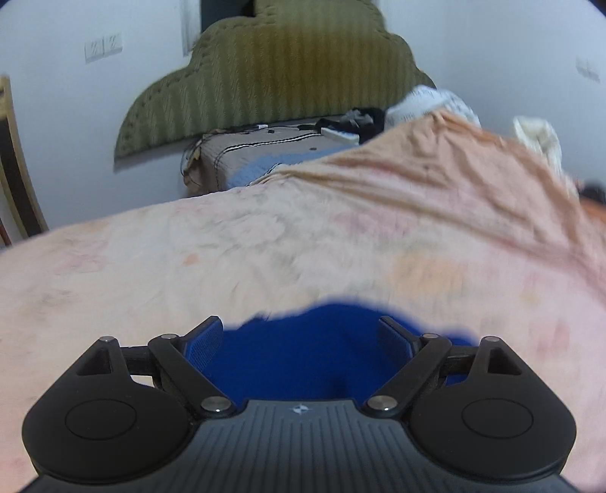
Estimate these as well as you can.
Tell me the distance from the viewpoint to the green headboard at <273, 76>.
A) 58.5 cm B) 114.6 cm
B)
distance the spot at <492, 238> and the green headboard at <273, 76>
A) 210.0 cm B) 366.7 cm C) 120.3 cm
C)
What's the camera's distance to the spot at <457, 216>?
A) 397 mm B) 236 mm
A)
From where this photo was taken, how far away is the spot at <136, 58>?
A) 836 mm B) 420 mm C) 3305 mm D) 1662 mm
A)
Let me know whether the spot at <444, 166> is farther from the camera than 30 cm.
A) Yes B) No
A)
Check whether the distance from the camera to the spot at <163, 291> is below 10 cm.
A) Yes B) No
B)
